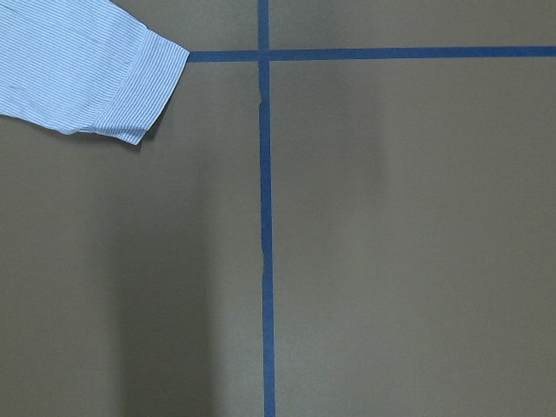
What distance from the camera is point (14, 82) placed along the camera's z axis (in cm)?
36.9

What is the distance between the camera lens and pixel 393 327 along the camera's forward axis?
370mm

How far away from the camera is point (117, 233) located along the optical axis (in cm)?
36.8

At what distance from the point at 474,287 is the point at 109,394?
35.0 cm

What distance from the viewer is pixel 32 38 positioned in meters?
0.37

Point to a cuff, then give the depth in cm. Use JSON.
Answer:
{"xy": [148, 85], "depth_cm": 36.8}

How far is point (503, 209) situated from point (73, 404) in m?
0.43

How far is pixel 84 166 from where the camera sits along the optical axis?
1.212ft

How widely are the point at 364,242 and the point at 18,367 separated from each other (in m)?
0.34

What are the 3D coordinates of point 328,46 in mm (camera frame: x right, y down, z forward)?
(46, -149, 372)

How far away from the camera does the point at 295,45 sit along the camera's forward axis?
37.2 cm

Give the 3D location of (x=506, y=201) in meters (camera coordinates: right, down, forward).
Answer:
(0.211, -0.006, 0.373)

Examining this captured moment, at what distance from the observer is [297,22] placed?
0.37 metres

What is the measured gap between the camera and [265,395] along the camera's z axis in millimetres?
367

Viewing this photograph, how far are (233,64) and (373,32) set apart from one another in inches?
5.28
